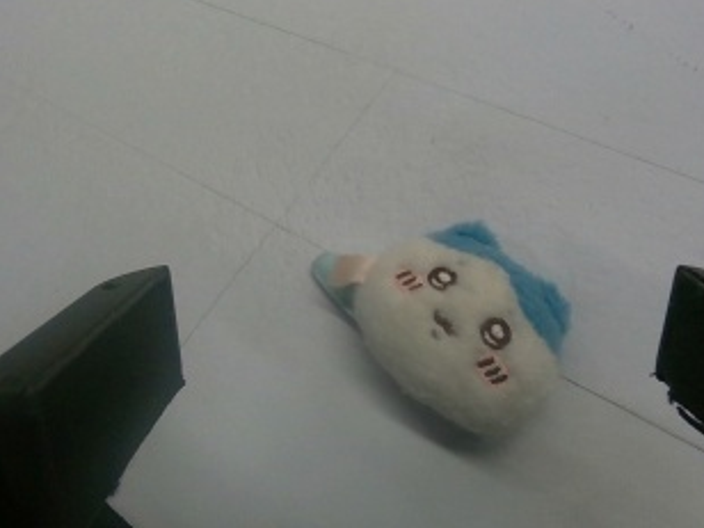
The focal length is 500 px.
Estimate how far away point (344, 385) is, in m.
0.167
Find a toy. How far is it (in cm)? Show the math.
Location: (456, 323)
Endpoints: (376, 249), (545, 396)
Size in pixels = √((545 − 376)² + (396 − 249)²) = 224 px
Real size ≈ 6.5 cm
Distance = focal length × real size / size in pixels = 500 × 6.5 / 224 = 14.5 cm
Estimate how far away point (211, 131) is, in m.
0.225
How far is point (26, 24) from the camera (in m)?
0.279
